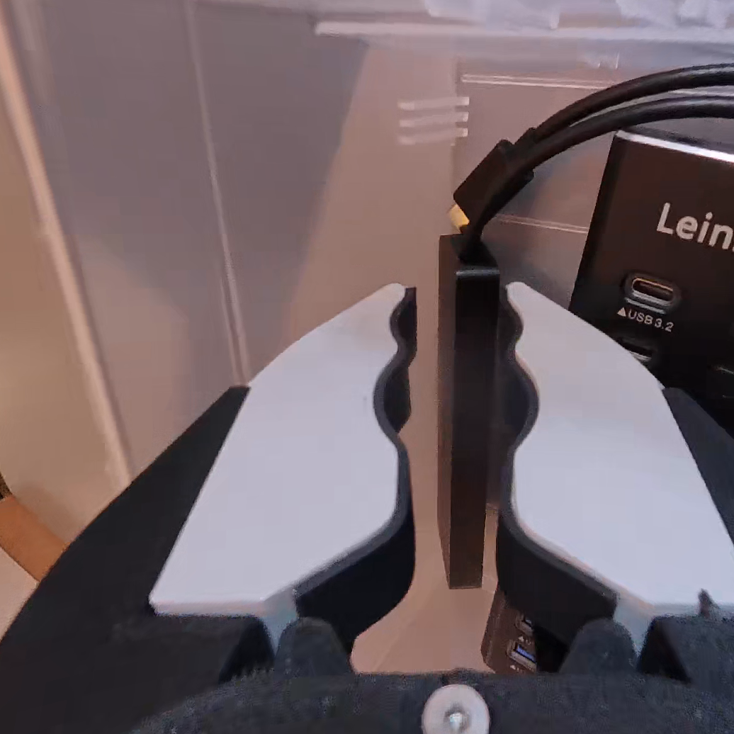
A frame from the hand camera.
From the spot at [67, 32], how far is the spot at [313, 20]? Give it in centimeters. roughly 10.2 cm
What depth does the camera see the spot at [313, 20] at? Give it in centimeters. roughly 15.8 cm
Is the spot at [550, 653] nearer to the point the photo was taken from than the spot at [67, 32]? nope
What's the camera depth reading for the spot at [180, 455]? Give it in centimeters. roughly 8.8 cm
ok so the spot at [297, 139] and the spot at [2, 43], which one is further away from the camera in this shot the spot at [297, 139]
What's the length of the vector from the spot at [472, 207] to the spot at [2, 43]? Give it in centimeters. roughly 9.3 cm
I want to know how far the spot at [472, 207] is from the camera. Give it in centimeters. roughly 13.6 cm
